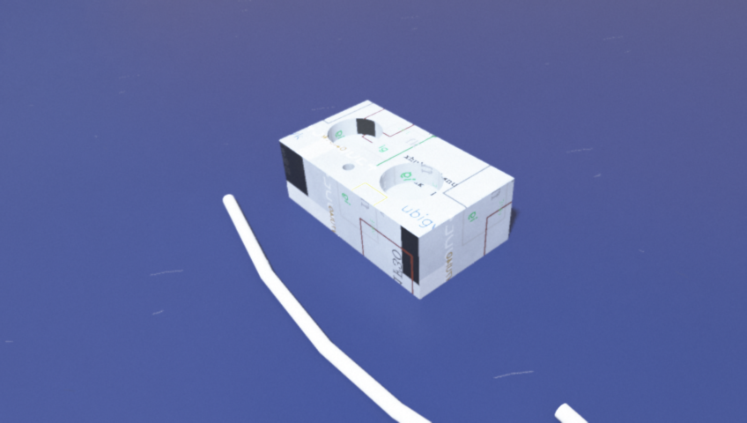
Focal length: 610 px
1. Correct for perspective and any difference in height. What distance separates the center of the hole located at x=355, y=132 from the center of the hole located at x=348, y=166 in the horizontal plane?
About 1.1 in.
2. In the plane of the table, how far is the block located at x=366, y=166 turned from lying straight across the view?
About 50°.
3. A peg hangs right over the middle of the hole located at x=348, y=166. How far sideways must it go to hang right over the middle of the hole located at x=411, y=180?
About 1.2 in.
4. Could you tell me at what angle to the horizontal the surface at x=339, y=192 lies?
About 90°.
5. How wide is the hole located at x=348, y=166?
About 0.2 in.
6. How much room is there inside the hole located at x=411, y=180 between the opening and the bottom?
About 0.4 in.
